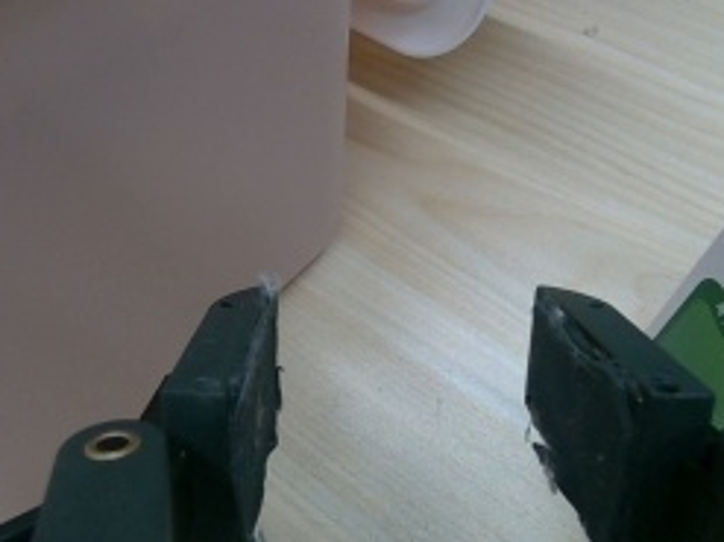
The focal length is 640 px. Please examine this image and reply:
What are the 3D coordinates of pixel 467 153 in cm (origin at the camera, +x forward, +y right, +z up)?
(23.7, 3.9, 4.3)

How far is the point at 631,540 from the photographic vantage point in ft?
0.242

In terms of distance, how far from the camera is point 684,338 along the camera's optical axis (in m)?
0.161

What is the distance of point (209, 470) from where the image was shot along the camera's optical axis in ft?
0.236

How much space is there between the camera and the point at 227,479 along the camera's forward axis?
0.072 m

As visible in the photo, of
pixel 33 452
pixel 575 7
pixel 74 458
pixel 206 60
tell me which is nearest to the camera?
pixel 74 458

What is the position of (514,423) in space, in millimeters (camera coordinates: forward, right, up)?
(176, 42, -42)

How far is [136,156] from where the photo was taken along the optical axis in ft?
0.360

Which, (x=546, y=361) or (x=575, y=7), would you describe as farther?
(x=575, y=7)

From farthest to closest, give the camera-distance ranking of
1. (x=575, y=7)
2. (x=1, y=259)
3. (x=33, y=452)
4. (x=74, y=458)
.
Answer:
(x=575, y=7), (x=33, y=452), (x=1, y=259), (x=74, y=458)

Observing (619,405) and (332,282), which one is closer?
(619,405)

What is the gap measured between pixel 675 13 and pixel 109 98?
0.272 m

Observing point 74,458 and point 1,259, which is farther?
point 1,259

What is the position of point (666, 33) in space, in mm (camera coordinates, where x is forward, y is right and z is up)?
(284, 133, 104)

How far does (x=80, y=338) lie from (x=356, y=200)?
114 millimetres

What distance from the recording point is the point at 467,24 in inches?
8.39

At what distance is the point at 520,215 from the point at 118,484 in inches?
7.13

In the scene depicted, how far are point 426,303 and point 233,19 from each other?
0.349ft

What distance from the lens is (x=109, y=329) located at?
0.458 ft

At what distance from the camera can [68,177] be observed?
0.314ft

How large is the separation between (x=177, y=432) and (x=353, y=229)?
14.7cm

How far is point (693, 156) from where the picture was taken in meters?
0.239

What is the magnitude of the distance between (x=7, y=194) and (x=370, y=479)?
10.9 cm
